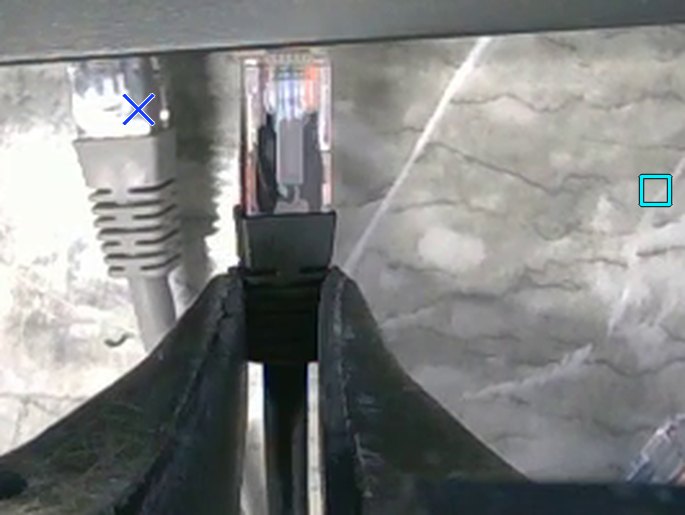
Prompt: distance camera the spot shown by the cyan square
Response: 152 millimeters.

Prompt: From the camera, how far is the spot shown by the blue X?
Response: 147 millimeters.

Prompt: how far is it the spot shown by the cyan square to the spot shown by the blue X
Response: 77 millimeters.

